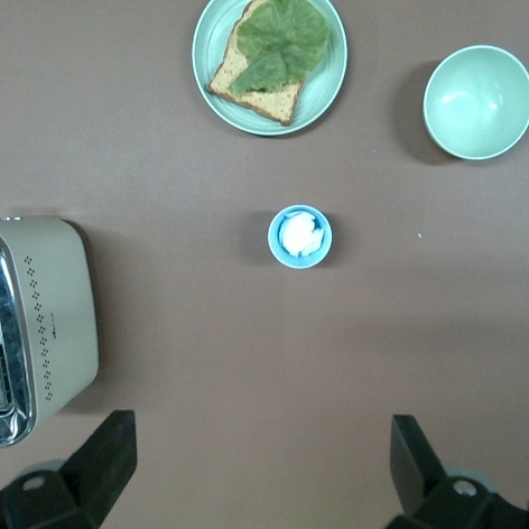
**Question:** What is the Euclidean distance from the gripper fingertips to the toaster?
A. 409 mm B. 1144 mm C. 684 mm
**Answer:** A

